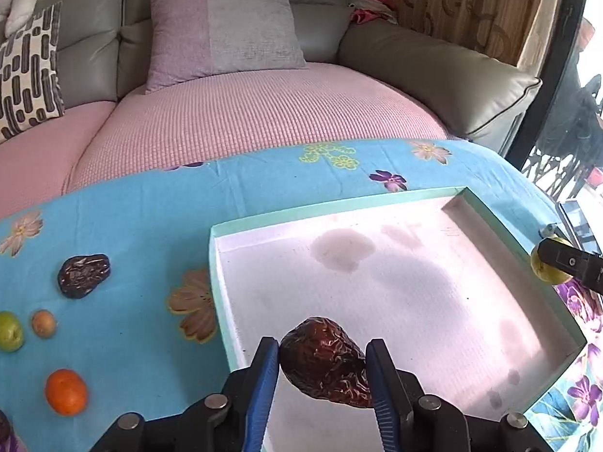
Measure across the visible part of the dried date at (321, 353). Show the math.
Physical span ≈ 3.4 cm
Edges: (315, 316), (329, 401)
Span in the image = √((329 - 315)² + (401 - 316)²) = 86 px
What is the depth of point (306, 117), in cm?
44.9
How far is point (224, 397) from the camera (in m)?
0.076
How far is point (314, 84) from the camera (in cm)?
54.7
